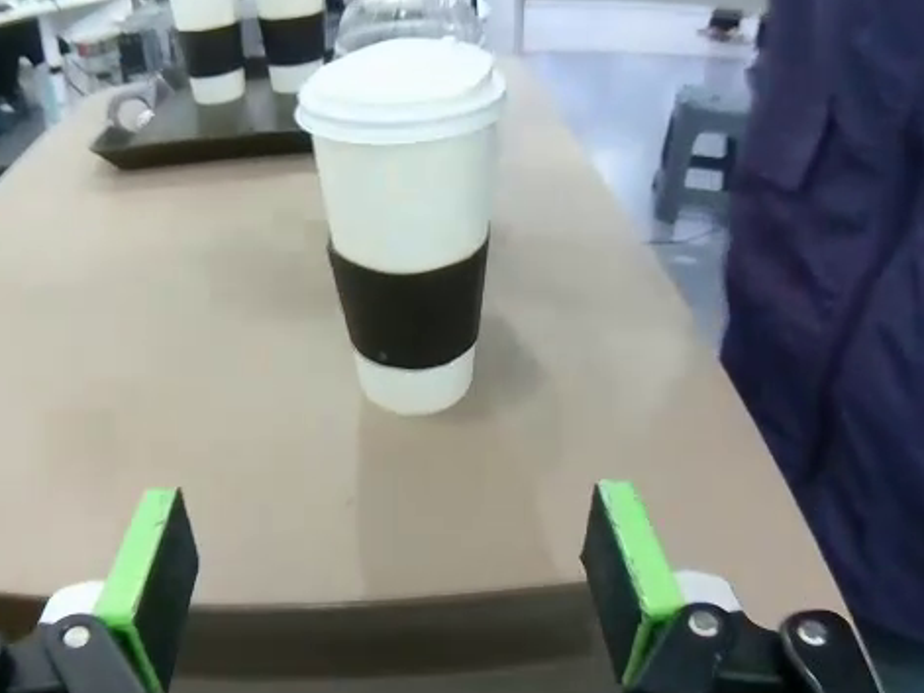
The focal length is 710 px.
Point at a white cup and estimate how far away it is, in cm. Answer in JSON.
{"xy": [401, 116], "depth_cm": 25.9}
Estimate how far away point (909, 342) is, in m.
0.289
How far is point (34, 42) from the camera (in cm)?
282.0
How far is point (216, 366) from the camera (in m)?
0.399
